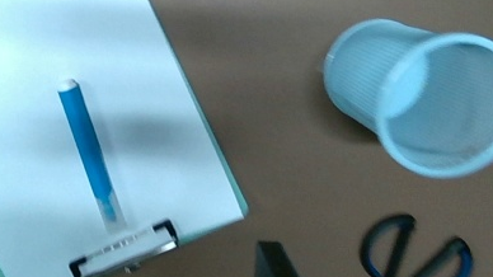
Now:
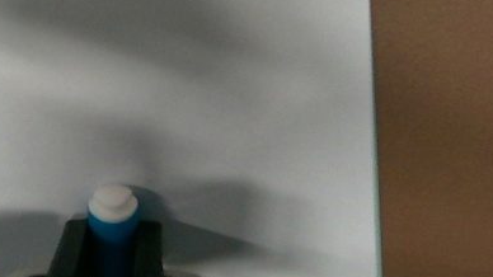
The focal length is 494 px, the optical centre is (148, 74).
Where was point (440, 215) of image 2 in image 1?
[205, 54]
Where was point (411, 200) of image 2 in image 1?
[190, 51]
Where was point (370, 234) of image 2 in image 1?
[178, 70]
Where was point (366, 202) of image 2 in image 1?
[171, 56]
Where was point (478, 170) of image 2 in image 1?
[211, 30]
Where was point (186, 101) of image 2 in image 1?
[84, 35]
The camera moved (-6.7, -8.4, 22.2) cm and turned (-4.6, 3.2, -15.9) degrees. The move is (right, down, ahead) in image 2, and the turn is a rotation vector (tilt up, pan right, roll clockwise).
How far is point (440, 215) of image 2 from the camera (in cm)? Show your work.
Match in image 1: (205, 54)
Lens distortion: small
With the camera's turn undone = (205, 54) rotated by (4.6, -3.2, 15.9) degrees = (187, 27)
Shift in x = 187 - 440 = -253 px
Pixels from centre = 187 - 148 = 39 px
Depth = (focal length · move right - pixels from centre · move ahead) / shift = (494 · (-6.7) - 39 · 22.2) / (-253) = (-3309.8 - 865.8) / (-253) = -4175.6 / (-253) = 16.5 cm
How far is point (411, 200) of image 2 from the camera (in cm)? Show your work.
Match in image 1: (190, 51)
Lens distortion: small
With the camera's turn undone = (190, 51) rotated by (4.6, -3.2, 15.9) degrees = (173, 20)
Shift in x = 173 - 411 = -238 px
Pixels from centre = 173 - 148 = 25 px
Depth = (focal length · move right - pixels from centre · move ahead) / shift = (494 · (-6.7) - 25 · 22.2) / (-238) = (-3309.8 - 555) / (-238) = -3864.8 / (-238) = 16.2 cm
